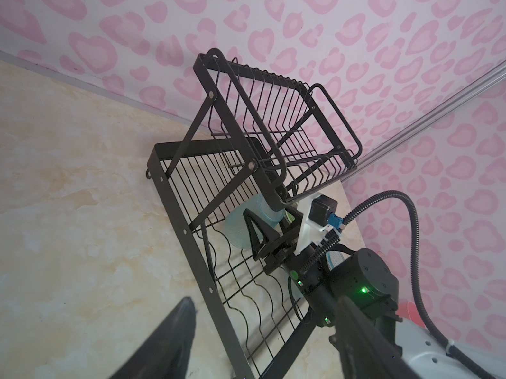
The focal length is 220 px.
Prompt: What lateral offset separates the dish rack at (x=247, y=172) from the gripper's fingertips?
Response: 0.8 in left

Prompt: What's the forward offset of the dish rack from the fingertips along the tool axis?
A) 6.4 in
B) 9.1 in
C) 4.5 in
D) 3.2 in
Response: A) 6.4 in

